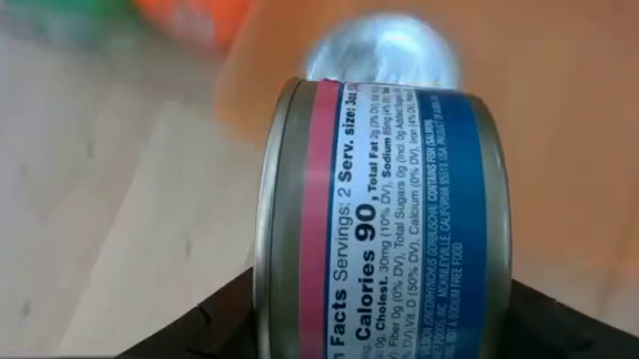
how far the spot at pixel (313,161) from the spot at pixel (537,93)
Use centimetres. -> That's roughly 21.2cm.
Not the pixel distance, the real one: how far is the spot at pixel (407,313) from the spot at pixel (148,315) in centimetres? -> Around 22.0cm, point to point.
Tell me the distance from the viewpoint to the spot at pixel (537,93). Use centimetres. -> It's roughly 23.9cm from the lens.
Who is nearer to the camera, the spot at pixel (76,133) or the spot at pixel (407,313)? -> The spot at pixel (407,313) is in front.
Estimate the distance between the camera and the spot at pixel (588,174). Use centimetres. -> Maybe 22.5cm.
